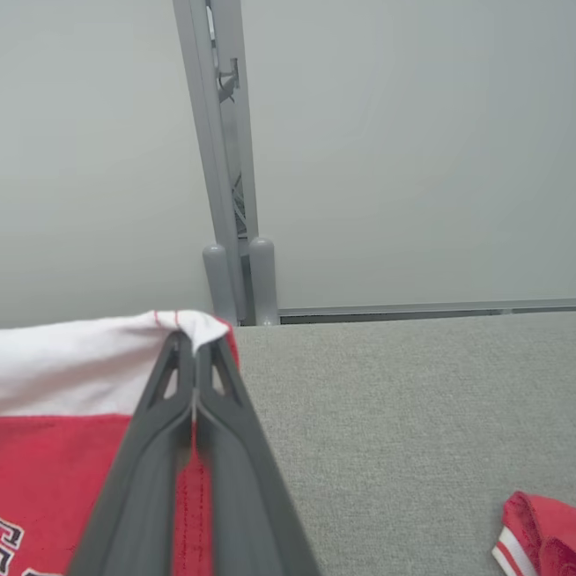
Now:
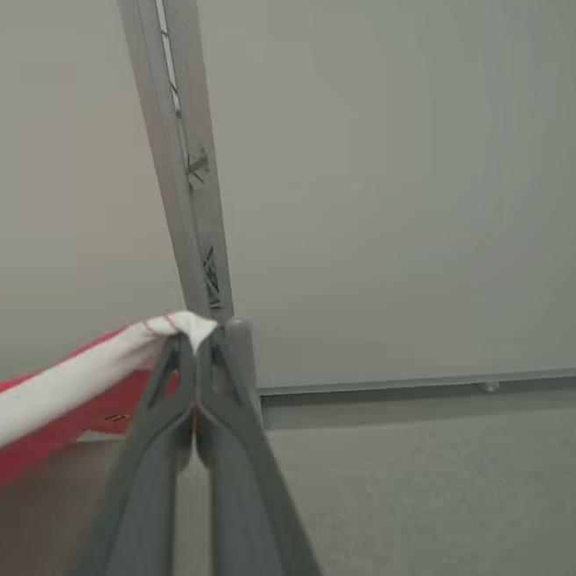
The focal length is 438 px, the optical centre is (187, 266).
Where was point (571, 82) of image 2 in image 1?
out of view
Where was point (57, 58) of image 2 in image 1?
out of view
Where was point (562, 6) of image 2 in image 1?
out of view
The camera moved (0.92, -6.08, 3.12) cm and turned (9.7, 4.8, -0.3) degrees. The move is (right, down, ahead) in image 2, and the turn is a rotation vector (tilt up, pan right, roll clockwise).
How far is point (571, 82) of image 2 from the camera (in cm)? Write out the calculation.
Same point in image 1: out of view, so can't triangulate
Depth by eye ≈ 37.9 cm
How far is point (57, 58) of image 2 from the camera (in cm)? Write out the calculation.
Same point in image 1: out of view, so can't triangulate
Depth by eye ≈ 40.6 cm
